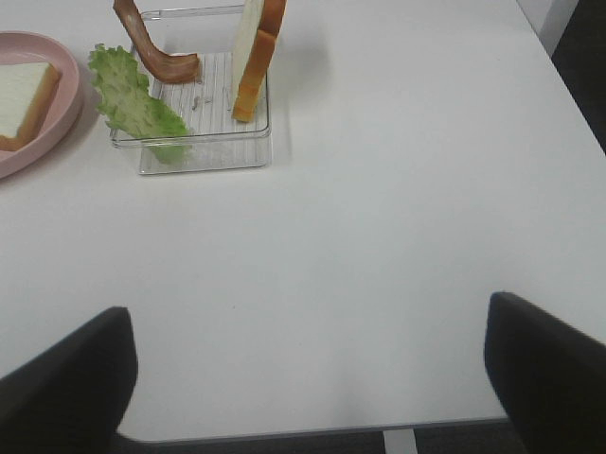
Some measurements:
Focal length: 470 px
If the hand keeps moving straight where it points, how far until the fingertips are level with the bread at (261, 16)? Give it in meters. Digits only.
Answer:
0.304
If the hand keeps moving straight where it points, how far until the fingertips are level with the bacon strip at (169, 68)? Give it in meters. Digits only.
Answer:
0.409
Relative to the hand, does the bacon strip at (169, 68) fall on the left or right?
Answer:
left
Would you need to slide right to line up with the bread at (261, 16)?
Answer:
No
